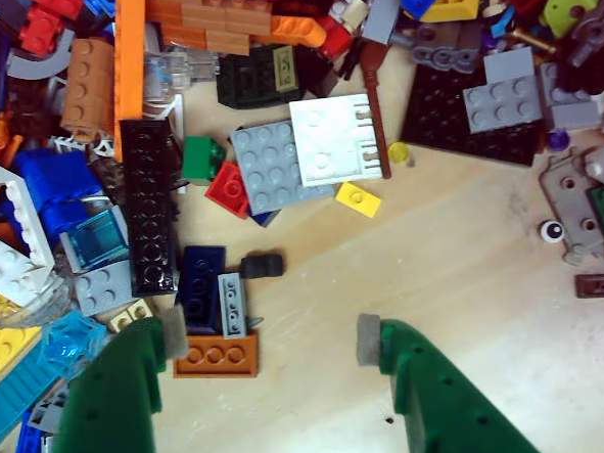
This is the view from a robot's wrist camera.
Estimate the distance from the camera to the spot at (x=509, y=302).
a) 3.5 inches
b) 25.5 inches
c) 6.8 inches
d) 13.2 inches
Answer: c)
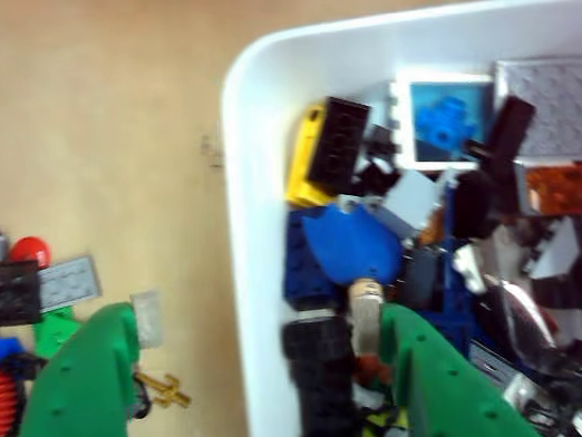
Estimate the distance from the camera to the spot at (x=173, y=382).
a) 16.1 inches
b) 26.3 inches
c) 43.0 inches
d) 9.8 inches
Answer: d)
